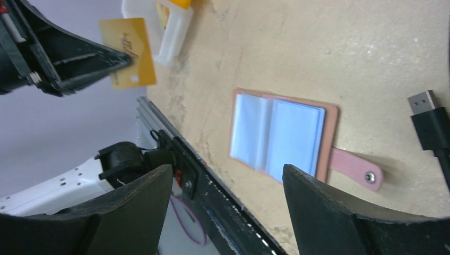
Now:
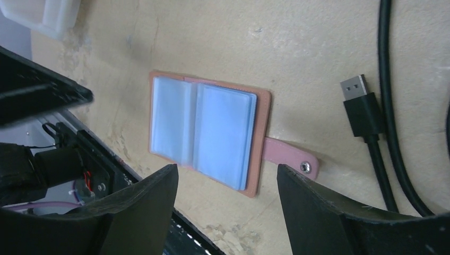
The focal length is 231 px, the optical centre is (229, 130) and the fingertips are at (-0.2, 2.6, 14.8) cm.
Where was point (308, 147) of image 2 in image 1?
[375, 159]
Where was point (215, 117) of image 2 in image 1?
[287, 128]
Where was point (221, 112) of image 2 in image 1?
[292, 124]
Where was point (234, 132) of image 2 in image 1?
[303, 142]
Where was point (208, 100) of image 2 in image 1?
[281, 113]
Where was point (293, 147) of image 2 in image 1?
[359, 158]
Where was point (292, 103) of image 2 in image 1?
[359, 117]
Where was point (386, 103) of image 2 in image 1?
out of view
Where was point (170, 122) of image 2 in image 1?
[248, 132]
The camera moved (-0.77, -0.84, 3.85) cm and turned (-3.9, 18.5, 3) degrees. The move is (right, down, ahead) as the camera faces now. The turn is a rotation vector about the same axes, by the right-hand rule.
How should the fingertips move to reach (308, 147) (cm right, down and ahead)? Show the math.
In image 1: (375, 159)
Lens distortion: small
With the camera's turn undone = (375, 159) rotated by (3.9, -18.5, -3) degrees = (286, 135)
Shift in x = 286 - 308 = -22 px
Pixels from centre = 286 - 229 = 57 px
Depth = (focal length * move right - pixels from centre * move ahead) / shift = (231 * (-0.77) - 57 * 3.85) / (-22) = (-177.87 - 219.45) / (-22) = -397.32 / (-22) = 18.1 cm
Right of the camera = (x - centre x) * depth / focal length = (308 - 229) * 18.1 / 231 = 6.2 cm
Down from the camera = (y - centre y) * depth / focal length = (147 - 130) * 18.1 / 231 = 1.3 cm
From the fingertips = (right, down, depth) - fingertips = (6.2, 1.3, 18.1) - (-0.2, 2.6, 14.8) = (6.4, -1.3, 3.3) cm
Between the fingers? no
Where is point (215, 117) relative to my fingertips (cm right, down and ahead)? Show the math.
In image 1: (287, 128)
Lens distortion: small
With the camera's turn undone = (287, 128) rotated by (3.9, -18.5, -3) degrees = (211, 111)
Shift in y = 111 - 117 = -6 px, too small to triangulate
Depth by eye ~ 23.0 cm
Right of the camera = (x - centre x) * depth / focal length = (215 - 229) * 23.0 / 231 = -1.4 cm
Down from the camera = (y - centre y) * depth / focal length = (117 - 130) * 23.0 / 231 = -1.3 cm
From the fingertips = (right, down, depth) - fingertips = (-1.4, -1.3, 23.0) - (-0.2, 2.6, 14.8) = (-1.2, -3.9, 8.2) cm
Between the fingers? no
